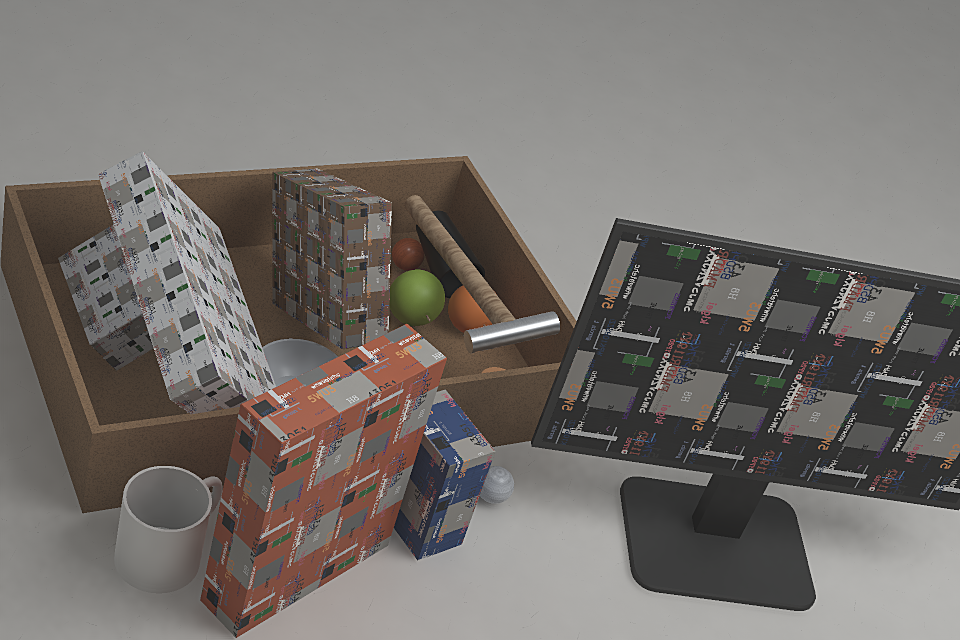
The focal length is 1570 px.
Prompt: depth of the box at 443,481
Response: 1.62 m

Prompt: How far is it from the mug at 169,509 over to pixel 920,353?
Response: 0.79 m

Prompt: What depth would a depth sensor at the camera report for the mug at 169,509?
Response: 1.62 m

